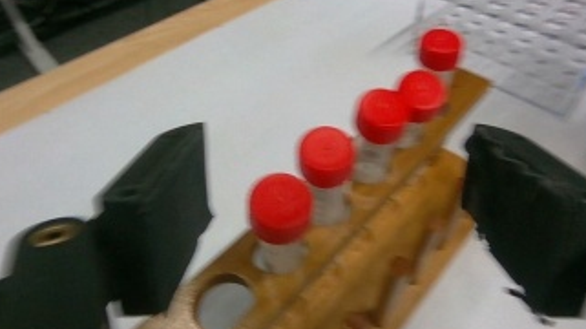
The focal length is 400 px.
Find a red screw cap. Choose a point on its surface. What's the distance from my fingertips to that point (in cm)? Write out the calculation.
Where the fingertips would meet: at (333, 164), depth ~ 11.4 cm
Red screw cap: at (282, 198), depth ~ 12.5 cm
Ahead = object depth - fingertip depth = 12.5 - 11.4 = 1.1 cm
Right of the fingertips ~ -1.5 cm
Down from the fingertips ~ 1.2 cm
Total distance = sqrt(ahead**2 + right**2 + down**2) = sqrt(1.1**2 + (-1.5)**2 + 1.2**2) = 2.2 cm
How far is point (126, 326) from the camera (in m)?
0.23
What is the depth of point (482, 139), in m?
0.09
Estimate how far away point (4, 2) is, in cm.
133.6
